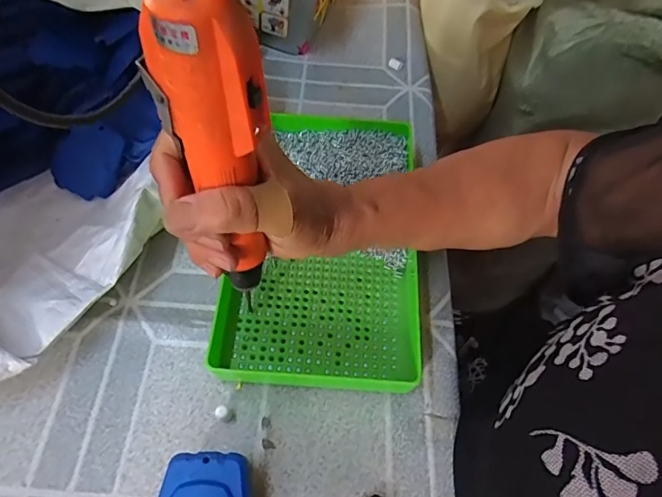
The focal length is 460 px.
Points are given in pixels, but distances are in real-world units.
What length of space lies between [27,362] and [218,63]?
0.820 feet

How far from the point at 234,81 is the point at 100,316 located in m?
0.25

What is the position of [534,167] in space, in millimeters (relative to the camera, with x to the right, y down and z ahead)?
(150, -59, 338)

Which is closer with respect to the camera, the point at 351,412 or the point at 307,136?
the point at 351,412

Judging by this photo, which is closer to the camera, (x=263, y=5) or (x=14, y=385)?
(x=14, y=385)

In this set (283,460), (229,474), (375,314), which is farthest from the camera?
(375,314)

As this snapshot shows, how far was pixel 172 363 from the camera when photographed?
34.1 centimetres

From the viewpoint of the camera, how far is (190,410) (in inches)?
12.77

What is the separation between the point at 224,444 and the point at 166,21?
0.865 feet

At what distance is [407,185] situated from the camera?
298mm

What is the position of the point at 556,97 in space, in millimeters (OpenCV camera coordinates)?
(256, -171, 520)

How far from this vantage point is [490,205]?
1.081 ft

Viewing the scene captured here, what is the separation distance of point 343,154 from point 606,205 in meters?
0.21

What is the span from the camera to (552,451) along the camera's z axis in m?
0.21

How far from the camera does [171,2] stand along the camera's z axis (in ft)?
0.51

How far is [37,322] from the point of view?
31.4cm

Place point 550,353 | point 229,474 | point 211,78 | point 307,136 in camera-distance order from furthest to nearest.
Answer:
point 307,136
point 229,474
point 550,353
point 211,78

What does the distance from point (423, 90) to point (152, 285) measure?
0.33m

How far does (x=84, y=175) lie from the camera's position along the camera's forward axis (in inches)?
15.41

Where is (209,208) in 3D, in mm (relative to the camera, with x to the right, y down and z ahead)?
(-56, -19, 212)

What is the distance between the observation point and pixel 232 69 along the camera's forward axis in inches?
6.73

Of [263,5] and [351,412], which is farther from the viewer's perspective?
[263,5]

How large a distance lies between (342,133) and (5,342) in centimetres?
31.0
